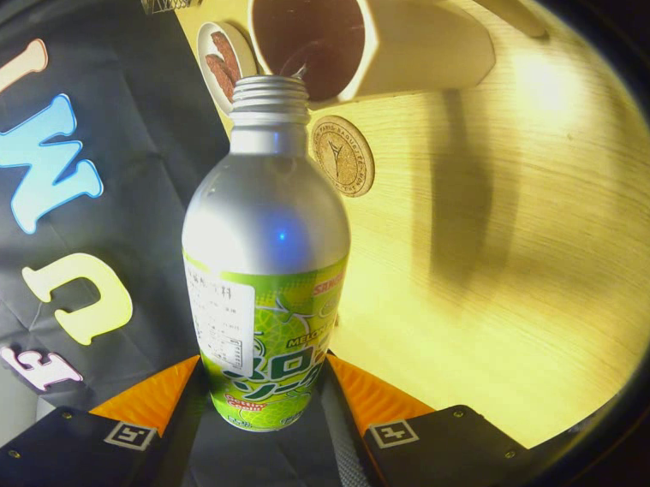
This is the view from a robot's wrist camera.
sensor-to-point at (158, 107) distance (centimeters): 52.5
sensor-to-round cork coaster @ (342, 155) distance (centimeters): 29.0
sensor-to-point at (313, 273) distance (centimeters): 8.5
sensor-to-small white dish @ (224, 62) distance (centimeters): 32.6
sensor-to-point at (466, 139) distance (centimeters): 17.0
